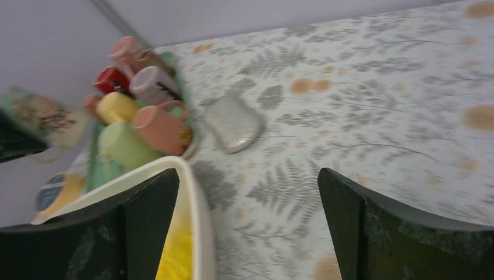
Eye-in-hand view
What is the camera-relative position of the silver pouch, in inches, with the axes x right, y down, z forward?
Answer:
[-1.0, -1.5, 18.4]
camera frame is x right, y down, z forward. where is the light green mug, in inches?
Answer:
[-9.2, 0.4, 18.5]
